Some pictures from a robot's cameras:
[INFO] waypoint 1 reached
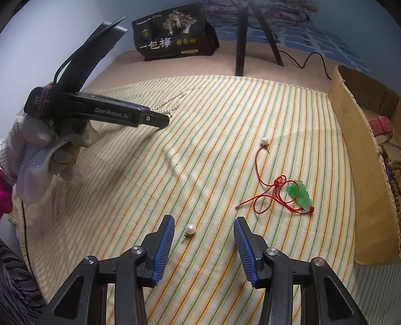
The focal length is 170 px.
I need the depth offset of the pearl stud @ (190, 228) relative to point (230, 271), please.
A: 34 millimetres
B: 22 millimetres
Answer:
B
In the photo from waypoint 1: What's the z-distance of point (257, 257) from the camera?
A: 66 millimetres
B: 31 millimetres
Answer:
A
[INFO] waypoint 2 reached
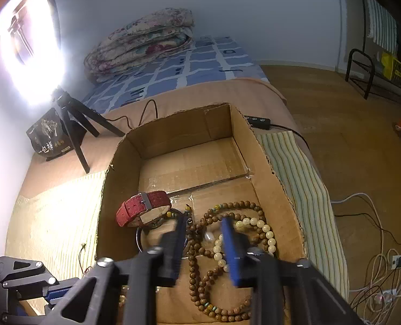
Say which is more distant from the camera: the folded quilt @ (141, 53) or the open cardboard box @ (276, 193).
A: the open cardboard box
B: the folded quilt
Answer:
B
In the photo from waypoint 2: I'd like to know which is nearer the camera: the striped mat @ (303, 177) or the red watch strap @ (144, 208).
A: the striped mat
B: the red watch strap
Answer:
B
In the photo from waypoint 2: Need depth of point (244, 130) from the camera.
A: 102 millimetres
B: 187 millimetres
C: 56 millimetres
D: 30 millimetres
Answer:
B
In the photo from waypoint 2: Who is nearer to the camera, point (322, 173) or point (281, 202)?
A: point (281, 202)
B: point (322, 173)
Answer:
A
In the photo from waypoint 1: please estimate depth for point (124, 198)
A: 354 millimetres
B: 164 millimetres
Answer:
B
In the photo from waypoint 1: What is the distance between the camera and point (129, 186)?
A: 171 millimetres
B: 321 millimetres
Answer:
A
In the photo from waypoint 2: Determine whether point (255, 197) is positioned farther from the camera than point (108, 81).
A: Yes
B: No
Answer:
B
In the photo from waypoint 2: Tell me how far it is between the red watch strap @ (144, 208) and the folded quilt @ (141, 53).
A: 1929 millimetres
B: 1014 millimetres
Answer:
B
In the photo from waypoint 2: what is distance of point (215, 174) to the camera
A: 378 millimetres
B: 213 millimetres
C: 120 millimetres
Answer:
B
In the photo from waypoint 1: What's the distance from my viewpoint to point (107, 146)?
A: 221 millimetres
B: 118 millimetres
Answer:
A
